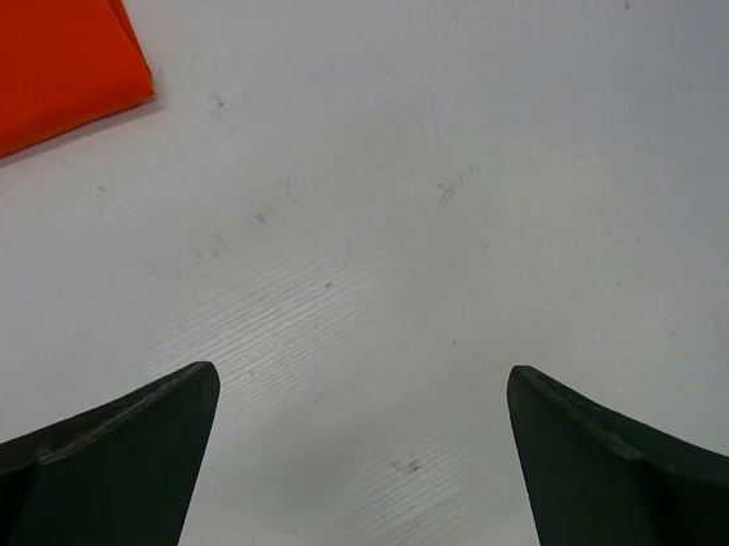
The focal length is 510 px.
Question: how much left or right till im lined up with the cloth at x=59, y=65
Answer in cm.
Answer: Left: 18.9 cm.

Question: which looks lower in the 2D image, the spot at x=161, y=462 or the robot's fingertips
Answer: The spot at x=161, y=462.

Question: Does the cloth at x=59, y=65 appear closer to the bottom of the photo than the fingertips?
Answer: No.

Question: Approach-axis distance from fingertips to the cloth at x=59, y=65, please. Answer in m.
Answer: 0.226 m.

